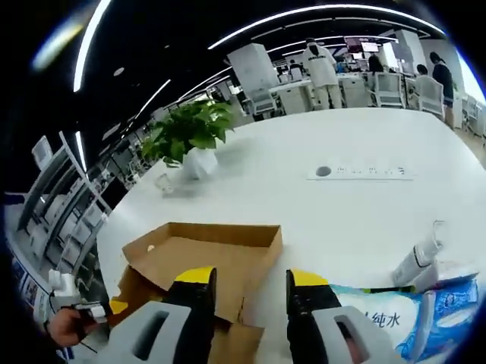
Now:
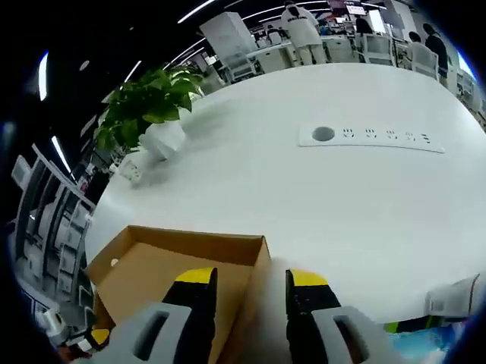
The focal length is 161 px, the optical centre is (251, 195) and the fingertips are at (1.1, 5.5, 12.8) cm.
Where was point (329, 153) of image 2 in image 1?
[328, 186]
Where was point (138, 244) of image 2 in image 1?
[172, 238]
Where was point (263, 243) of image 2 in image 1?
[279, 228]
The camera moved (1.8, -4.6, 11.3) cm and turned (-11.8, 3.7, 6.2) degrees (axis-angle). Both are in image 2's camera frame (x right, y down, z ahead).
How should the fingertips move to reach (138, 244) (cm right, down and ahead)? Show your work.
Match in image 1: (172, 238)
Lens distortion: too large to triangulate
Estimated depth ≈ 25.1 cm
Right of the camera ≈ -22.4 cm
Down from the camera ≈ 9.8 cm
From the fingertips = (right, down, depth) - fingertips = (-22.4, 9.8, 25.1) - (1.1, 5.5, 12.8) = (-23.5, 4.3, 12.3) cm
Would closing now pinch that exact spot? no
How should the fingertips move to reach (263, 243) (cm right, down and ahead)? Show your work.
Match in image 1: (279, 228)
Lens distortion: small
With the camera's turn undone = (279, 228) rotated by (11.8, -3.7, -6.2) degrees = (269, 192)
Parallax in y = 192 - 243 = -51 px
Pixels from centre = 192 - 195 = -3 px
Depth = (focal length * move down - pixels from centre * move ahead) / parallax = (161 * (-4.6) - (-3) * 11.3) / (-51) = (-740.6 - (-33.9)) / (-51) = -706.7 / (-51) = 13.9 cm
Right of the camera ≈ 1.0 cm
Down from the camera ≈ 4.3 cm
From the fingertips = (right, down, depth) - fingertips = (1.0, 4.3, 13.9) - (1.1, 5.5, 12.8) = (-0.1, -1.2, 1.1) cm
Would closing now pinch that exact spot? maybe
